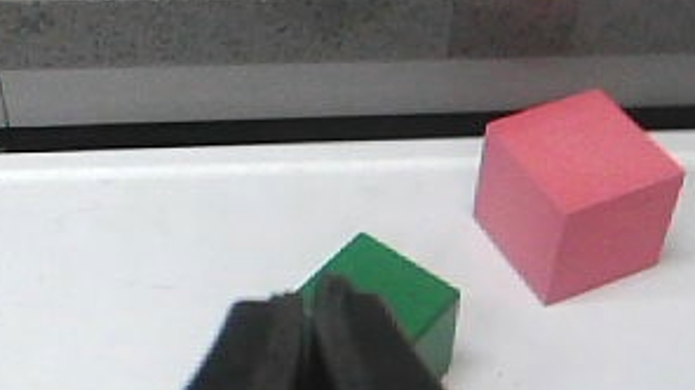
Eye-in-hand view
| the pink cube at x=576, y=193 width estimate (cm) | 8.8 |
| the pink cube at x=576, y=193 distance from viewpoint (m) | 0.470 |
